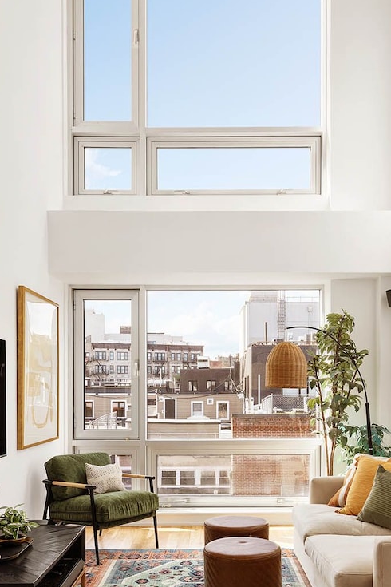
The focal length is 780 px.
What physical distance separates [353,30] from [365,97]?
616 mm

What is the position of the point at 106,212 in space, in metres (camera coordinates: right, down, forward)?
(-0.71, -0.65, 6.28)

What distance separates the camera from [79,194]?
7.12 metres

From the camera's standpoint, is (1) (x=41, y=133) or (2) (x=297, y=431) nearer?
(1) (x=41, y=133)

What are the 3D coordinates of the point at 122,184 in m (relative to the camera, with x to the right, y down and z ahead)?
(-0.67, -0.99, 7.16)

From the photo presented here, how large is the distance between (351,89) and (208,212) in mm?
1812

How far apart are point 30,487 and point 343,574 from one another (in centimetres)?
266

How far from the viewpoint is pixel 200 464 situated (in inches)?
281

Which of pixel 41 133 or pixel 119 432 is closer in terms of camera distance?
pixel 41 133

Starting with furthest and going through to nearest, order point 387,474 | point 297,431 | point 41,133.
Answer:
point 297,431 → point 41,133 → point 387,474

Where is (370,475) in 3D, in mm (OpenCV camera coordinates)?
(1167, 1212, 5184)

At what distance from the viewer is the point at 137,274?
6.41 m

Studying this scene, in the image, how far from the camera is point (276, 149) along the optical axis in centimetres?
715

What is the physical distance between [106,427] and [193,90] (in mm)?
3201

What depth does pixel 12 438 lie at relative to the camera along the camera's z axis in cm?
512

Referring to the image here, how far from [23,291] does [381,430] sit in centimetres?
310

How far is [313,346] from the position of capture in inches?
286

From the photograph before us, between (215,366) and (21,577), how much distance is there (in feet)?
12.6

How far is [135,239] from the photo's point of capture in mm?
6253

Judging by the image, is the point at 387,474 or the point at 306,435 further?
the point at 306,435

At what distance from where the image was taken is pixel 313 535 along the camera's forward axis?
15.6 ft

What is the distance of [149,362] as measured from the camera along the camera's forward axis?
23.8 feet

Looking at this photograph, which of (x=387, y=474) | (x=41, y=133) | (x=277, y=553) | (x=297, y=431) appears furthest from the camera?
(x=297, y=431)
